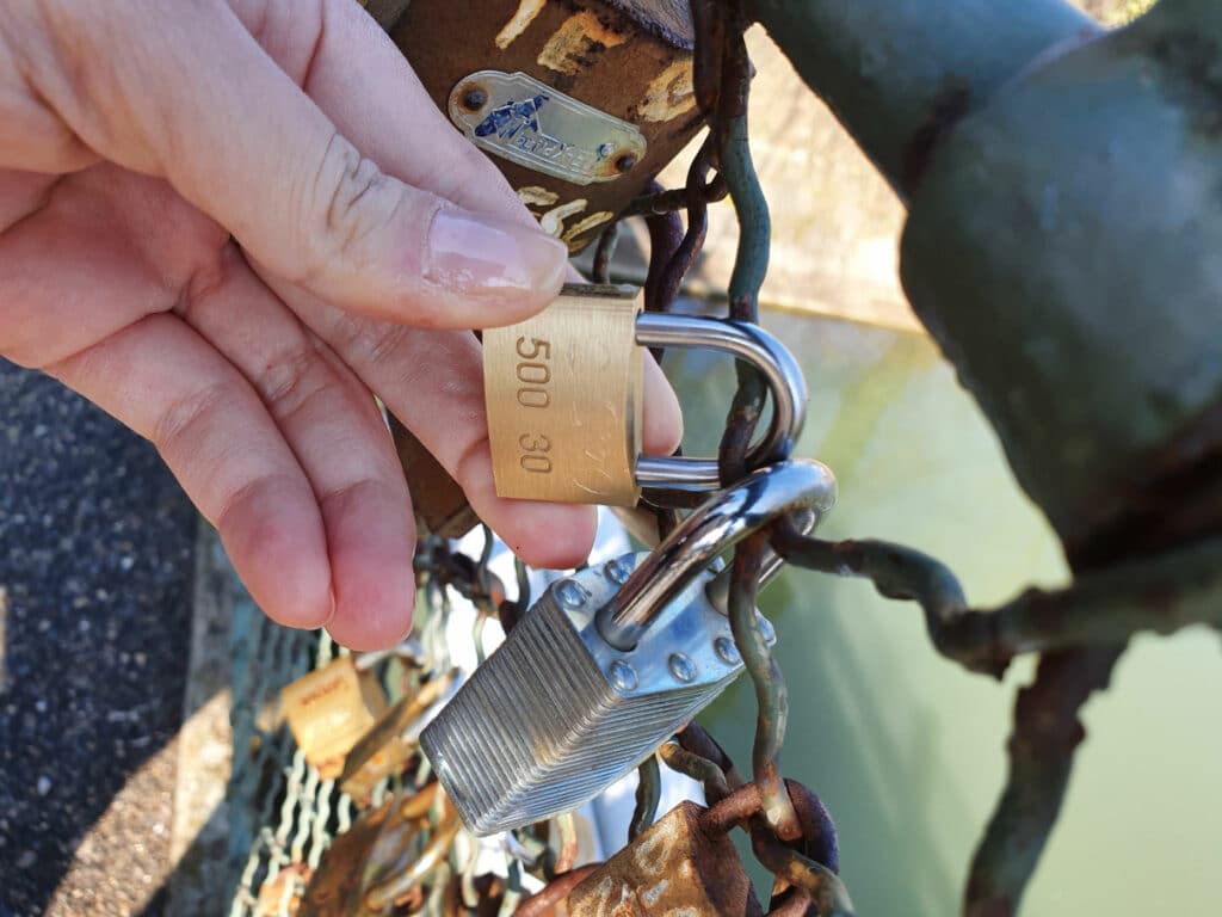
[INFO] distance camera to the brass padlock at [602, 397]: 21.0 cm
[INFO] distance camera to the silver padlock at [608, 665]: 20.5 cm
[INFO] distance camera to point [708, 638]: 21.1 cm
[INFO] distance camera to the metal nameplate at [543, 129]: 25.6 cm
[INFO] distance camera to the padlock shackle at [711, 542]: 19.1 cm
